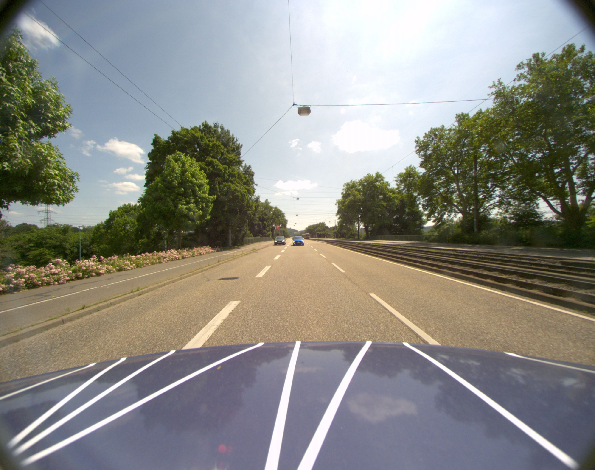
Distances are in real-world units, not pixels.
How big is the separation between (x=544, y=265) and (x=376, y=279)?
890 centimetres

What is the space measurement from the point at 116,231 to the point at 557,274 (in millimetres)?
49639

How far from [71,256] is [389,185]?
262ft

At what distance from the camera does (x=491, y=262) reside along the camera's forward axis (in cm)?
1243

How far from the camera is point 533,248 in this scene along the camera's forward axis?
770 inches

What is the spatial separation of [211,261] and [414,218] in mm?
66259

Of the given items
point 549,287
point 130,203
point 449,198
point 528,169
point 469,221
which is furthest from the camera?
point 130,203

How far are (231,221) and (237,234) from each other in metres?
5.71

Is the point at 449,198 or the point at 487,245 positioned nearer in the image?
the point at 487,245

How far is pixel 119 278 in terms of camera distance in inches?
330

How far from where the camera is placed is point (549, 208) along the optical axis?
2038cm

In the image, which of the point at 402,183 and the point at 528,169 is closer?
the point at 528,169

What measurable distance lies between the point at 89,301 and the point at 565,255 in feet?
83.3

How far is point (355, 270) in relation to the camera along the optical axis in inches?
403

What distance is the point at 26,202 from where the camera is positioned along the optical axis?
5.96m

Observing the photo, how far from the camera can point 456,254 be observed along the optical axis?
51.5 ft

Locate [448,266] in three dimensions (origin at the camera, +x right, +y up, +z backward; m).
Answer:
(7.77, -1.50, -10.85)

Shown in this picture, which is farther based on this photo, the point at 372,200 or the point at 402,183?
the point at 372,200

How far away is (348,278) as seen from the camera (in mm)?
8491

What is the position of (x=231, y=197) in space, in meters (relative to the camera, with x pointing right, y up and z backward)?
(-8.69, 5.12, -26.93)

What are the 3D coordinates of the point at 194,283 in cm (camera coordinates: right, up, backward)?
(-405, -177, -810)

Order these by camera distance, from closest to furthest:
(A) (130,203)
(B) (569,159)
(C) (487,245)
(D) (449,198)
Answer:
(B) (569,159), (C) (487,245), (D) (449,198), (A) (130,203)

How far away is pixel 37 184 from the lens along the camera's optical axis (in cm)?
599
